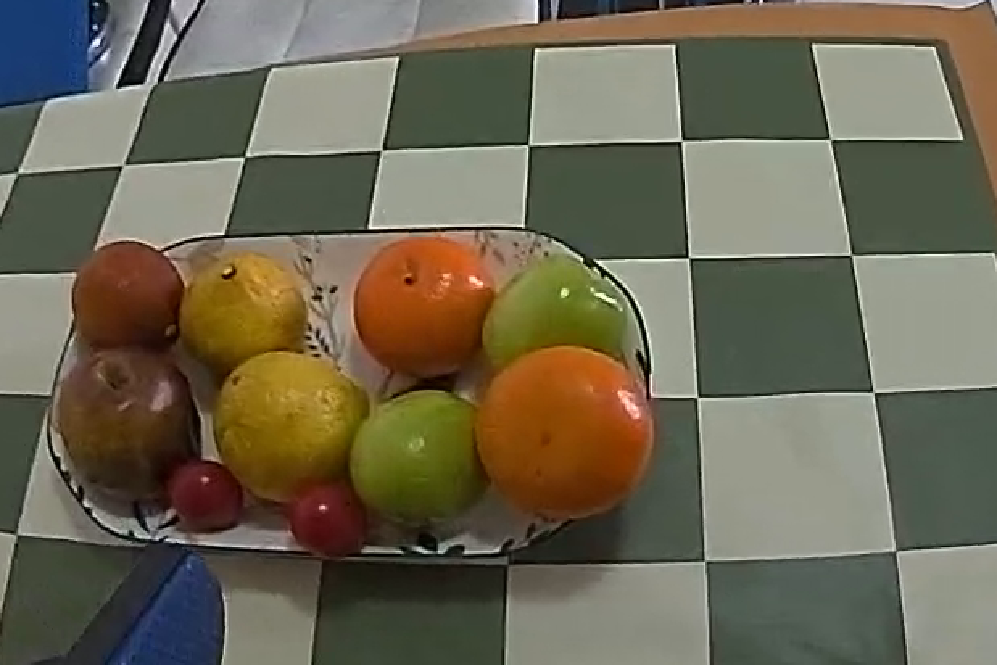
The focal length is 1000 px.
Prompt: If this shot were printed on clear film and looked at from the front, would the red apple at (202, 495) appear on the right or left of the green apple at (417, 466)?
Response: left

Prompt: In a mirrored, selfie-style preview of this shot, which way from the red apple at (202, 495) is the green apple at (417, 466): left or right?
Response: left

